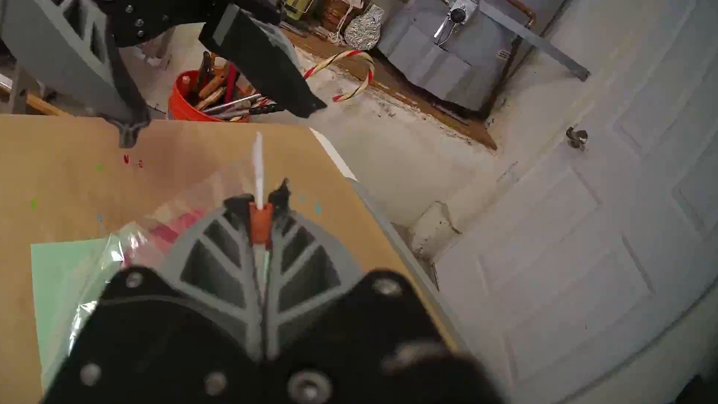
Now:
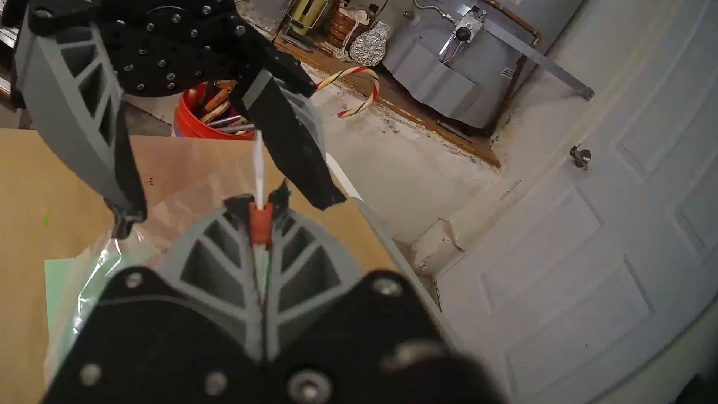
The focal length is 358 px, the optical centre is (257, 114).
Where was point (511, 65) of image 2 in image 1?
[506, 47]
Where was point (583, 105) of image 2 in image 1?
[579, 86]
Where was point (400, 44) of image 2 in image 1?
[395, 27]
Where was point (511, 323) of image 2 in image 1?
[510, 304]
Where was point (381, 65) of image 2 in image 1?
[376, 49]
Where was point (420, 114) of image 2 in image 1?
[416, 97]
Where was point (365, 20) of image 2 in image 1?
[359, 4]
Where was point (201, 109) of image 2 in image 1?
[195, 96]
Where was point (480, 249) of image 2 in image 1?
[477, 231]
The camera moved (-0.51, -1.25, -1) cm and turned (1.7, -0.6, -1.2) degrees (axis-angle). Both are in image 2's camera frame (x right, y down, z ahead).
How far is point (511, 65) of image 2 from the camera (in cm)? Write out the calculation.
In image 1: (506, 47)
Lens distortion: too large to triangulate
Depth by eye ≈ 140.3 cm
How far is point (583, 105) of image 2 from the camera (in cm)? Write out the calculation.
In image 1: (579, 86)
Lens distortion: too large to triangulate
Depth by eye ≈ 122.0 cm
